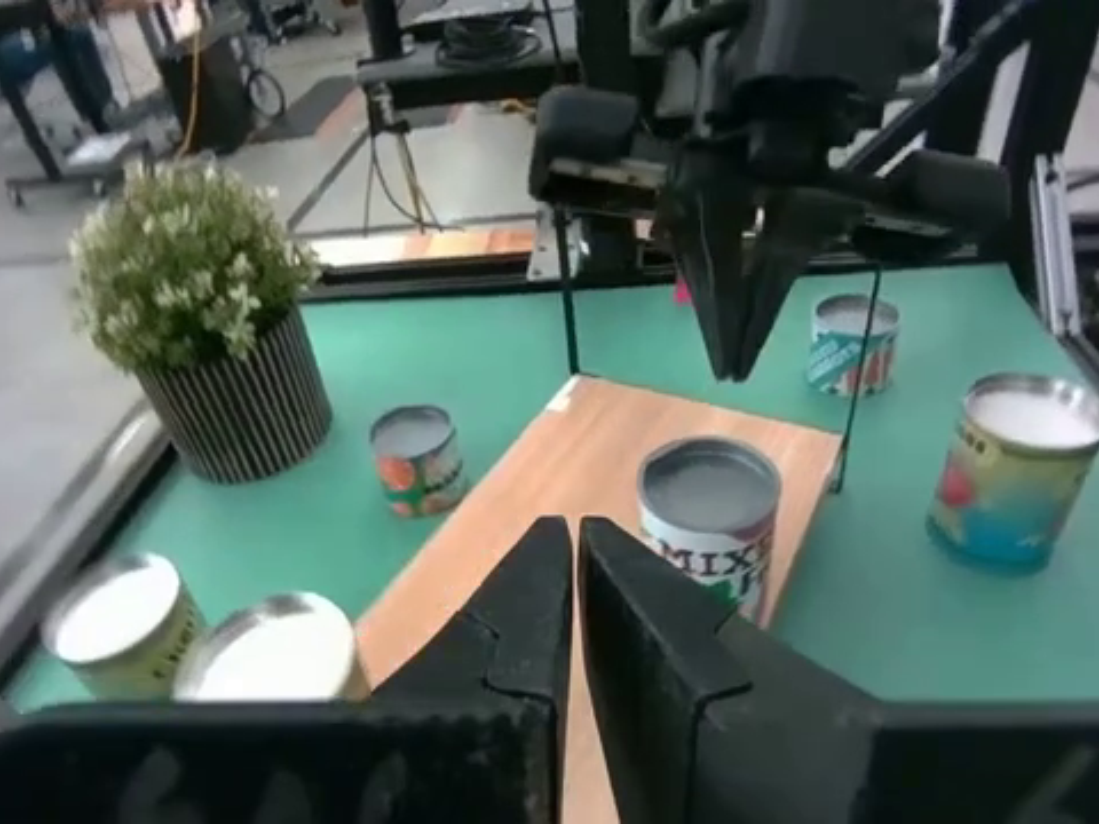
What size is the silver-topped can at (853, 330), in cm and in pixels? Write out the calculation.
Physical size: about 8.0 cm
Opposite edges: (845, 395), (859, 295)
Size in pixels = sqrt((859 - 845)^2 + (395 - 295)^2) = 101 px
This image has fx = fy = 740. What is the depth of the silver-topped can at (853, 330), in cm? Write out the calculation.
Distance from the camera = focal length * physical size / size in pixels = 740 * 8.0 / 101 = 58.6 cm
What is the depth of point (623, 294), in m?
0.741
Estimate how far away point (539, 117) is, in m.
0.287
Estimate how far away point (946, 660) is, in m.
0.390
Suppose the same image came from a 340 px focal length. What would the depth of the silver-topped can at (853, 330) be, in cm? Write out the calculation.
Distance from the camera = focal length * physical size / size in pixels = 340 * 8.0 / 101 = 26.9 cm
